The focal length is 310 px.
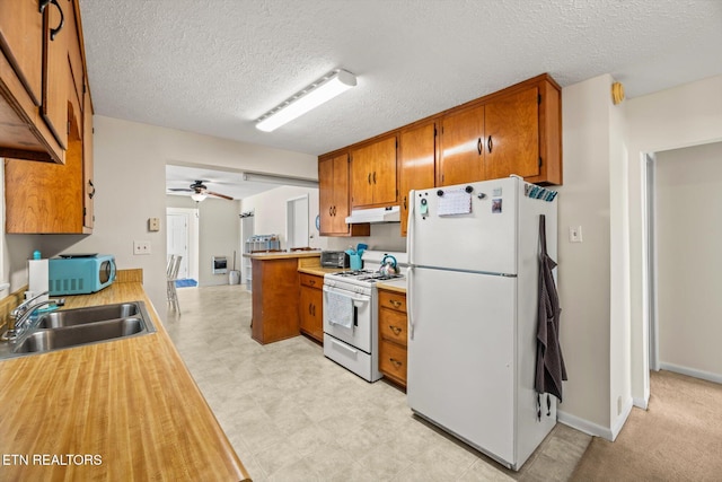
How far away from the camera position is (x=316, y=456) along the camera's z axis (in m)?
1.83

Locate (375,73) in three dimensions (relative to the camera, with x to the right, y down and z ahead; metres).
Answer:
(0.09, -1.10, 2.04)

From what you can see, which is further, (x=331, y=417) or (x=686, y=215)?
(x=686, y=215)

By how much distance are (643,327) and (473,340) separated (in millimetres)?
1575

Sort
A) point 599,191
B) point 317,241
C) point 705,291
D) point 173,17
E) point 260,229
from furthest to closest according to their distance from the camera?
point 260,229, point 317,241, point 705,291, point 599,191, point 173,17

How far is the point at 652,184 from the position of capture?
2951 millimetres

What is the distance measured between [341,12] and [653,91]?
2346 mm

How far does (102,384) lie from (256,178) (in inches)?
125

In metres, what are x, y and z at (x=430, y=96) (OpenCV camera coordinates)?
(0.54, -1.12, 2.40)

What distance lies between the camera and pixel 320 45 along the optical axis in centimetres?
173

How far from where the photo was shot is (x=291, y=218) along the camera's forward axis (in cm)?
641

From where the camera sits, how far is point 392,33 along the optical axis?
1.63m

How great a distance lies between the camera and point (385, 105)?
8.43ft

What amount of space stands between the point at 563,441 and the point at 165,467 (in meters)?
2.33

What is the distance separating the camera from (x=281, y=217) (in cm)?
665

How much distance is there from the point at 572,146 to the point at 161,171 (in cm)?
352

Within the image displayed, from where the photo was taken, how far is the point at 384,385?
106 inches

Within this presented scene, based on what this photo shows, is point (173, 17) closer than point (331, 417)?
Yes

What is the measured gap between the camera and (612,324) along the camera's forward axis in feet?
6.56

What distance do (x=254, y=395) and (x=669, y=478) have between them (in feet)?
8.74

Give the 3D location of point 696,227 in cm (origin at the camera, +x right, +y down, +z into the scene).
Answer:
(307, -12, 283)

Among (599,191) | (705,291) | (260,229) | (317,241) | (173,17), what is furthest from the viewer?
(260,229)

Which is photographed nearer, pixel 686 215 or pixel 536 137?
pixel 536 137
